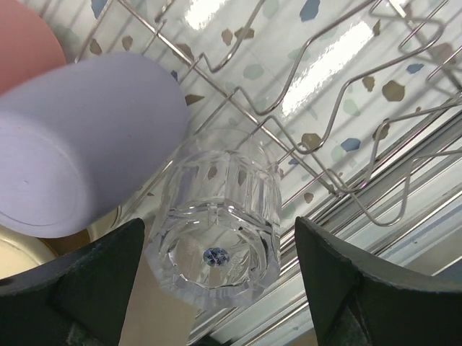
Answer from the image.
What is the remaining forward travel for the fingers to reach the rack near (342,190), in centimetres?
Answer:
Something like 7 cm.
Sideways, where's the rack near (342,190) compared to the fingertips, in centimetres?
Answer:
It comes to 10 cm to the right.
